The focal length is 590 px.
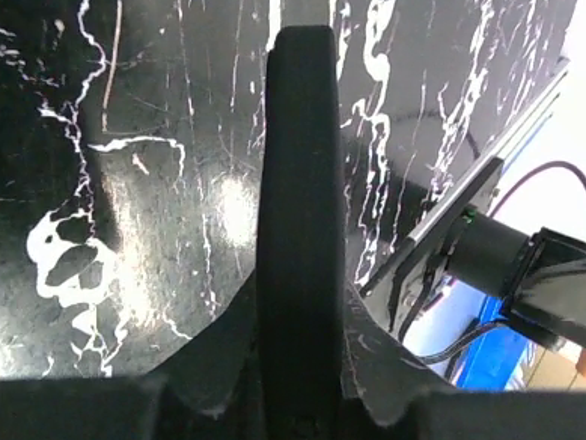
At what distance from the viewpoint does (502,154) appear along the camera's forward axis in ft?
1.916

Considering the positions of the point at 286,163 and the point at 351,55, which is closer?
the point at 286,163

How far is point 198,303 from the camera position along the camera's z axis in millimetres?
241

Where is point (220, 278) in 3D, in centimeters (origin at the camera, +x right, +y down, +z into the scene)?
(-3.0, 2.4, 24.7)

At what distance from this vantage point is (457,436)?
3.9 centimetres

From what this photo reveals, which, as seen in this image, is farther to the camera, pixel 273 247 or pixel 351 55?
pixel 351 55

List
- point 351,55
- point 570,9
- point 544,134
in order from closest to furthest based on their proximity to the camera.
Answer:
point 351,55, point 570,9, point 544,134

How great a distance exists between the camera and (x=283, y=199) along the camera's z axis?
0.278ft

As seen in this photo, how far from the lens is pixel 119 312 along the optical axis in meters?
0.203

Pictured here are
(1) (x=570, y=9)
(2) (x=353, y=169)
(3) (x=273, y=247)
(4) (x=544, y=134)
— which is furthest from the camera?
(4) (x=544, y=134)

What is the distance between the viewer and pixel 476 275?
0.496 meters

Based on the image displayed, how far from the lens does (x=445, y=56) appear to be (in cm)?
34.6

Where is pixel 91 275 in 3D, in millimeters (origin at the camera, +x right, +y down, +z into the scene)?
(-62, 17, 184)

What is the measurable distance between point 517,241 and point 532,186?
359mm

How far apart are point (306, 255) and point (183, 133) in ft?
0.392

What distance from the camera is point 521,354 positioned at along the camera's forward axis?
0.717 meters

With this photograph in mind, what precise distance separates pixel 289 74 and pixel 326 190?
0.028 m

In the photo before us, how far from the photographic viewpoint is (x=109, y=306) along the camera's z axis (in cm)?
19.7

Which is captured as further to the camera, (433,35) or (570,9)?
(570,9)

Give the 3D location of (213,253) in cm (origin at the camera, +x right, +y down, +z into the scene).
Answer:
(-3.1, 1.3, 23.5)

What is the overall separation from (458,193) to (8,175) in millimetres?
421

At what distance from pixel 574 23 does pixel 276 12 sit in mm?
550

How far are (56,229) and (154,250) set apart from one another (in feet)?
0.143
